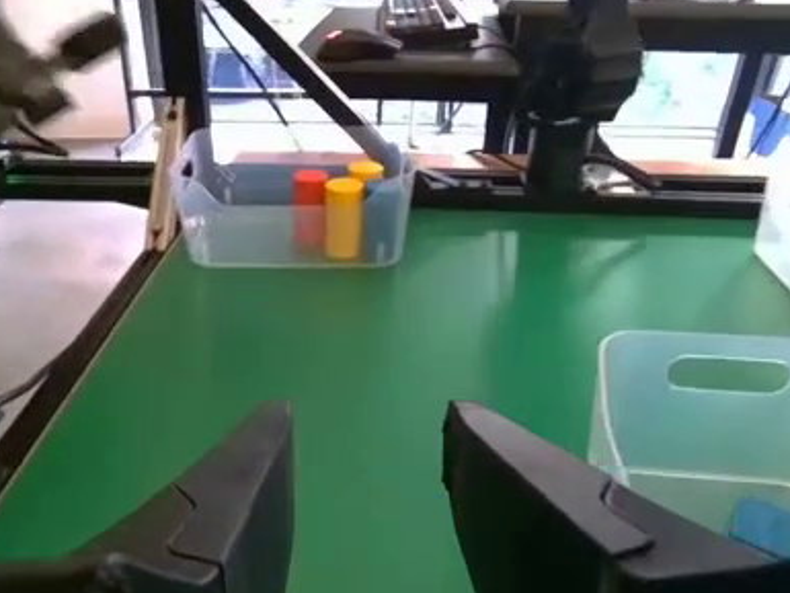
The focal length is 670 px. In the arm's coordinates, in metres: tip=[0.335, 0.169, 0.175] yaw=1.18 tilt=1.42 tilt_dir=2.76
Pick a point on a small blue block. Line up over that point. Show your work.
Small blue block: at (782, 534)
Going straight down, the gripper lands: below the picture
Gap right in the picture ~ 0.175 m
Gap up in the picture ~ 0.107 m
Picture right, in the arm's axes = (cos(yaw), sin(yaw)) = (cos(1.18), sin(1.18)) = (0.381, 0.925)
Picture up, in the arm's axes = (-sin(yaw), cos(yaw)) = (-0.925, 0.381)
Move = gap right * picture right + gap up * picture up = 0.175 * (0.381, 0.925) + 0.107 * (-0.925, 0.381) = (-0.032, 0.203) m
New position = tip + move = (0.335, 0.169) + (-0.032, 0.203) = (0.303, 0.372) m
Length of the move = sqrt((-0.032)**2 + 0.203**2) = 0.206 m
Lined up already (within 0.02 m)? 0.206 >= 0.02, so no
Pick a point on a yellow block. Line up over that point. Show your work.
Yellow block: at (345, 189)
Going straight down, the gripper lands: below the picture
Gap right in the picture ~ 0.007 m
Gap up in the picture ~ 0.425 m
Picture right, in the arm's axes = (cos(yaw), sin(yaw)) = (cos(1.18), sin(1.18)) = (0.381, 0.925)
Picture up, in the arm's axes = (-sin(yaw), cos(yaw)) = (-0.925, 0.381)
Move = gap right * picture right + gap up * picture up = 0.007 * (0.381, 0.925) + 0.425 * (-0.925, 0.381) = (-0.390, 0.168) m
New position = tip + move = (0.335, 0.169) + (-0.390, 0.168) = (-0.055, 0.337) m
Length of the move = sqrt((-0.390)**2 + 0.168**2) = 0.425 m
Lined up already (within 0.02 m)? 0.425 >= 0.02, so no
